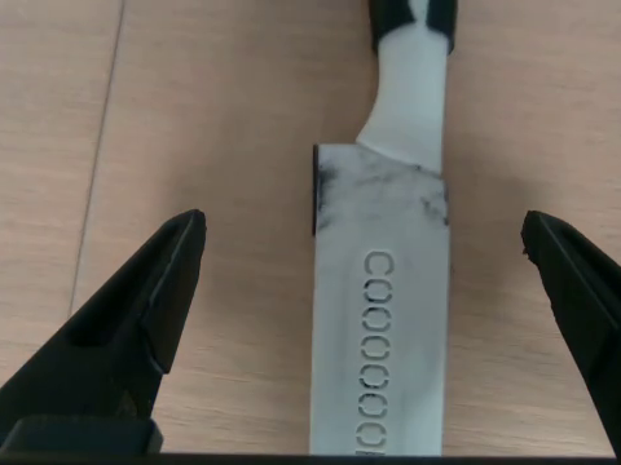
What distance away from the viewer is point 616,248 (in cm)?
13.5

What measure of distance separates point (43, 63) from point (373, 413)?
168mm

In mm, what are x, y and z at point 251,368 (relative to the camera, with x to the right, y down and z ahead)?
(-19, 45, 141)

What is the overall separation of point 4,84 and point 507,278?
0.192m

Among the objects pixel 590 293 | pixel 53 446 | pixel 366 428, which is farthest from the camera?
pixel 366 428

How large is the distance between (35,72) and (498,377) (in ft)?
0.642

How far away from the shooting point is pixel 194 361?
0.470 feet

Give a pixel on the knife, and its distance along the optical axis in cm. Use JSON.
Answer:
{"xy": [382, 299], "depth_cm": 12.6}

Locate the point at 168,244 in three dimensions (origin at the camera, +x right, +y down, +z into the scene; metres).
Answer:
(-0.036, 0.003, 0.109)

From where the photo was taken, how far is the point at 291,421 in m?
0.138

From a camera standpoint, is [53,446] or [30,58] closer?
[53,446]

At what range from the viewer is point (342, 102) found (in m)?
0.147

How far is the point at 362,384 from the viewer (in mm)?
125

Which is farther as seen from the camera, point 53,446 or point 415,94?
point 415,94

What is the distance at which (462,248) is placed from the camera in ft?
0.457

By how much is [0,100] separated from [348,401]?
162 mm

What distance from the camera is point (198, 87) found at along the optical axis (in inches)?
6.01

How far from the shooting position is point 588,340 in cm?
9.0
